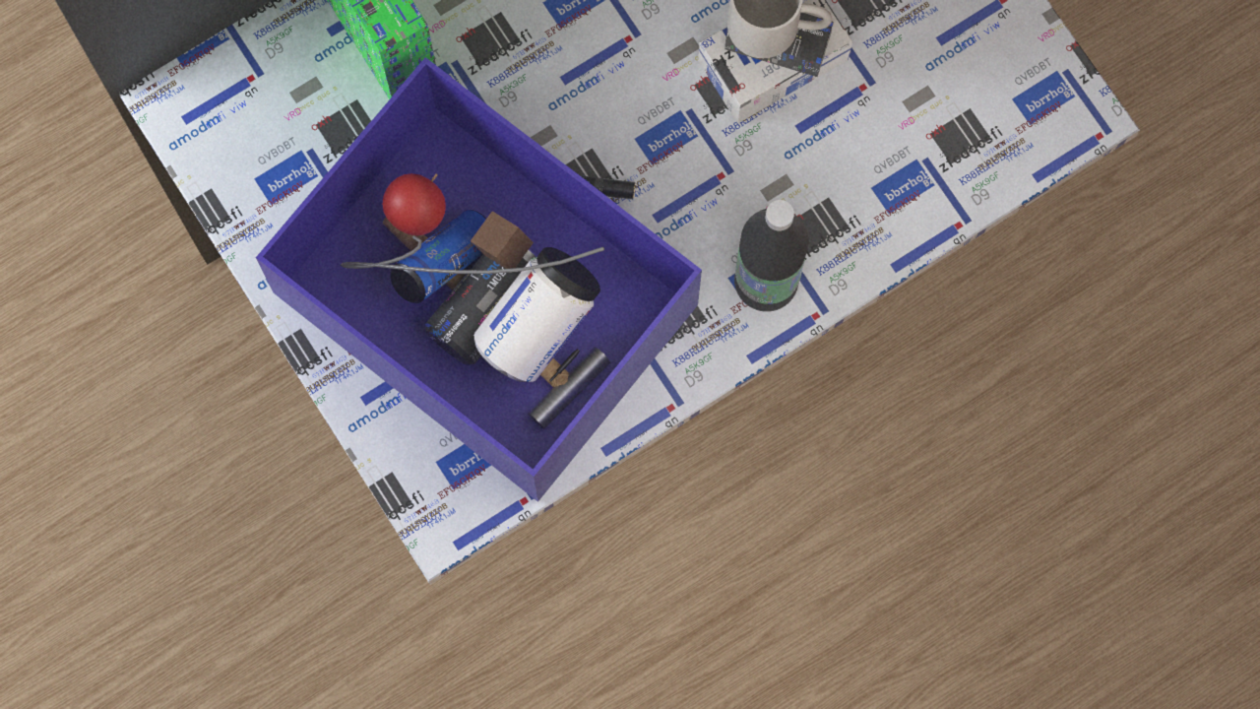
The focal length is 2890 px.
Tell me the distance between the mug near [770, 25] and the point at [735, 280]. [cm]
approx. 30 cm
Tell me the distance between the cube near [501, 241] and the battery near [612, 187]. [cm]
approx. 19 cm
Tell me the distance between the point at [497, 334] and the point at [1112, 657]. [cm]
approx. 129 cm
